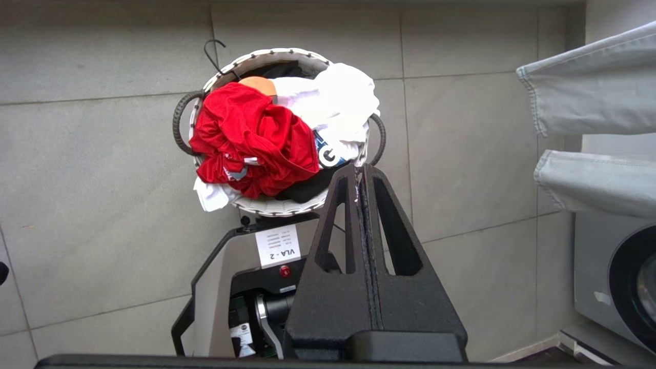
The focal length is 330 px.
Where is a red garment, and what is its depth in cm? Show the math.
Pixel: (247, 127)
Endpoints: (195, 123), (318, 166)
Span in pixels = √((318 - 195)² + (166 - 123)²) = 130 px
True span ≈ 25.7 cm
Distance from the camera = focal length · true span / span in pixels = 330 · 25.7 / 130 = 65.2 cm
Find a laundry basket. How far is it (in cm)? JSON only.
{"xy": [267, 206], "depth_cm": 78.1}
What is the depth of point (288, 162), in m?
0.64
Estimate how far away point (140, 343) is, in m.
1.04
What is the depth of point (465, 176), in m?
1.33
